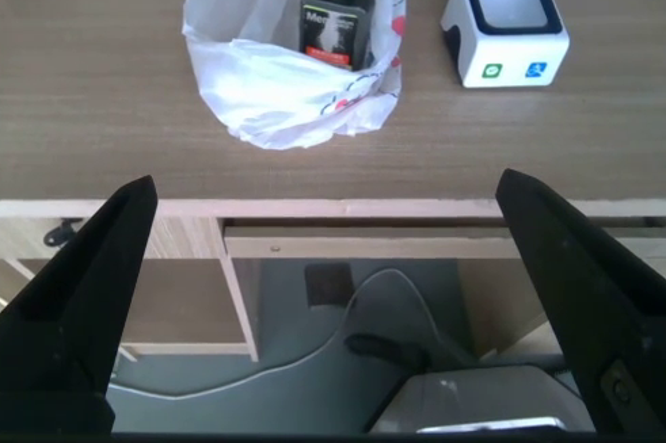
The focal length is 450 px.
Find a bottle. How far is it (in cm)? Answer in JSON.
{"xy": [335, 2], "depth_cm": 39.0}
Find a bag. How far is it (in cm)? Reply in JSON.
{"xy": [288, 99], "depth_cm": 38.9}
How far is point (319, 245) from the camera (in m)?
0.51
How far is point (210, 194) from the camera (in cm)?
40.1
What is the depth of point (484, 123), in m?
0.45
